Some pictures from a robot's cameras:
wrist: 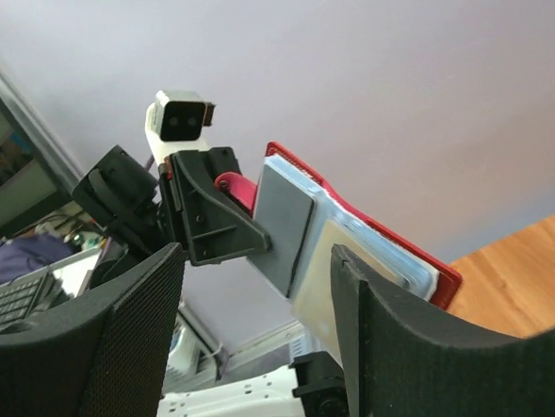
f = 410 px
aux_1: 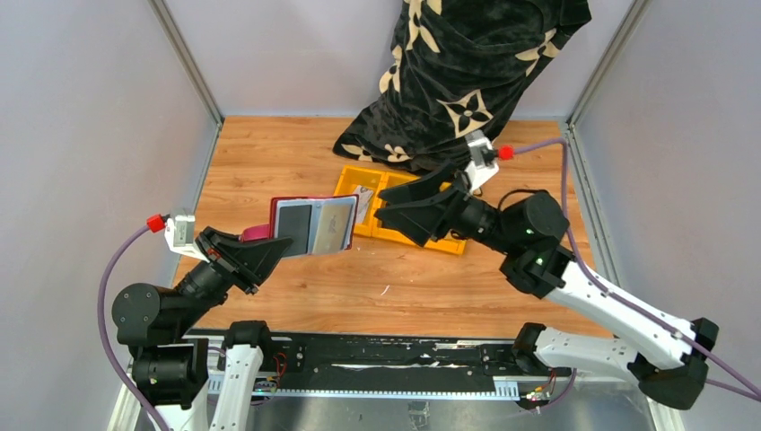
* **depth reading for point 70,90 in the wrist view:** 68.3 centimeters.
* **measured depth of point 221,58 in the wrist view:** 67.2 centimeters.
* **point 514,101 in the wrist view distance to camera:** 70.5 centimeters.
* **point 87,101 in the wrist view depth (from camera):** 69.1 centimeters.
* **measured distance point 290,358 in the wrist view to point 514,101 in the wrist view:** 62.3 centimeters.
